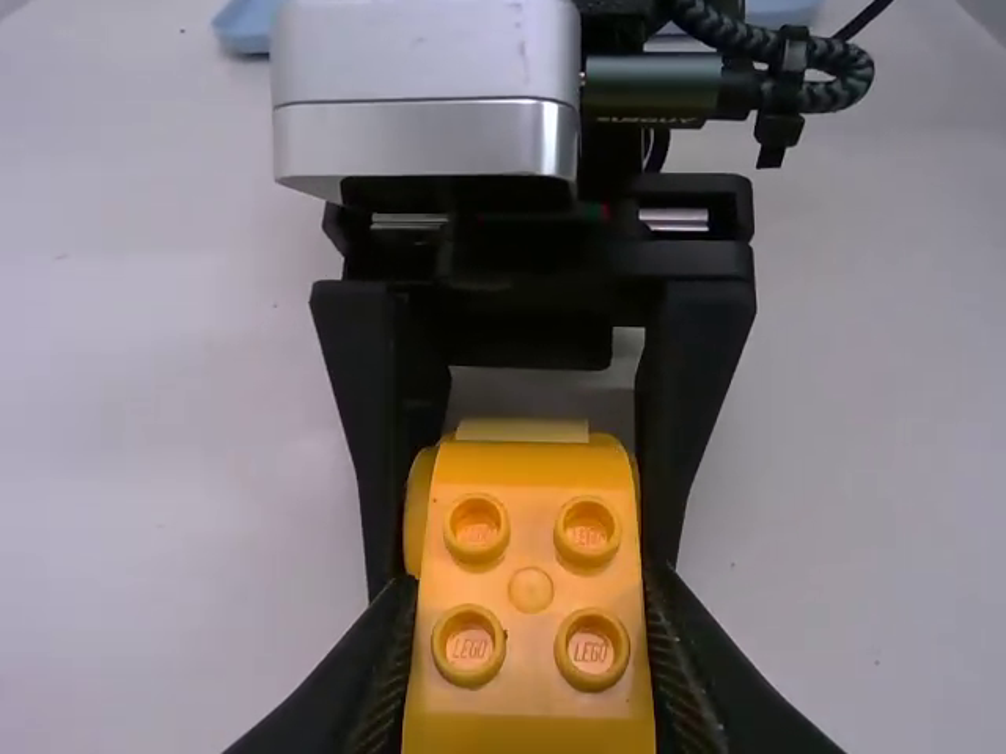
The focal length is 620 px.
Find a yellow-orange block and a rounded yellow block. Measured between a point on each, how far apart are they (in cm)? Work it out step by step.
Yellow-orange block: pixel (530, 691), depth: about 8.1 cm
Rounded yellow block: pixel (533, 589), depth: about 8.8 cm
Offset across the image: about 1.1 cm
Depth offset = 8.8 - 8.1 = 0.7 cm
Total distance = sqrt(offset across the image^2 + depth offset^2) = sqrt(1.1^2 + 0.7^2) = 1.3 cm
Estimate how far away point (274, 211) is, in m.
0.280
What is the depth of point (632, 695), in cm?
8.0
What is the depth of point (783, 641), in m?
0.150
